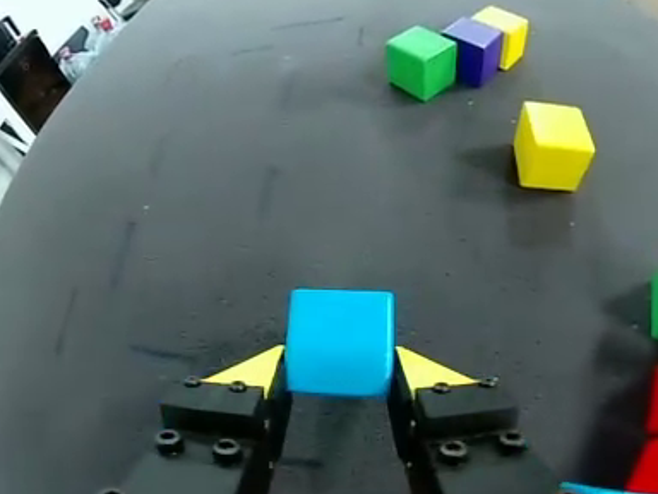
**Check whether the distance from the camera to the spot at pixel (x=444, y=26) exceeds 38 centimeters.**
no

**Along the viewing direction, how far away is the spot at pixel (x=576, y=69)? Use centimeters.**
19.0 centimeters

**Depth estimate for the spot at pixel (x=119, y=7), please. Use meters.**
1.591 meters

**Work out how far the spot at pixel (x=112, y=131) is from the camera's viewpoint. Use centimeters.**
24.5 centimeters

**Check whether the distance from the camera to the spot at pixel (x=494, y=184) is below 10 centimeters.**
no

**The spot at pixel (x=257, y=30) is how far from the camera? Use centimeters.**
27.7 centimeters

